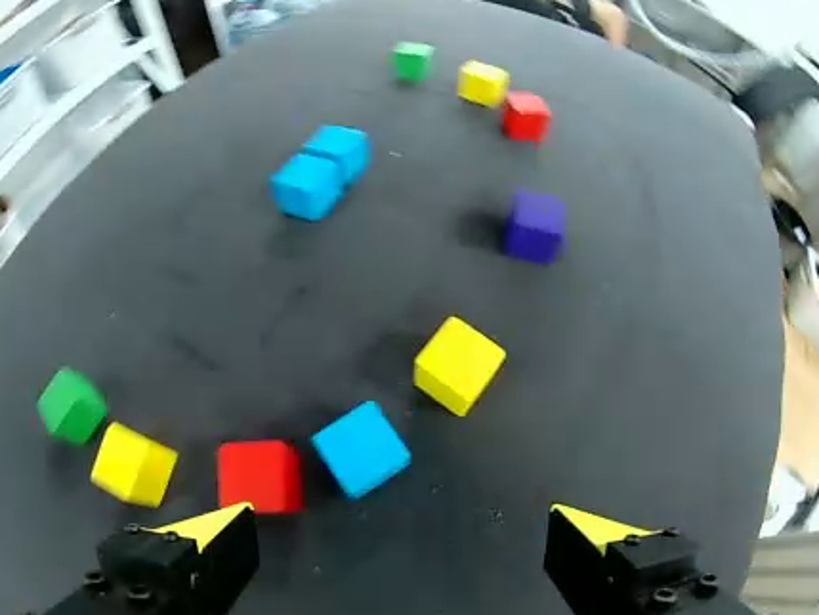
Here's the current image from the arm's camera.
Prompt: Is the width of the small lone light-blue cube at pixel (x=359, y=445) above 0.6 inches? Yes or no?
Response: yes

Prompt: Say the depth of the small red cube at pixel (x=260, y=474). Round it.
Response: 6 inches

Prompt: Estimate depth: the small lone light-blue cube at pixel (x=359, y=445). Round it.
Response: 6 inches

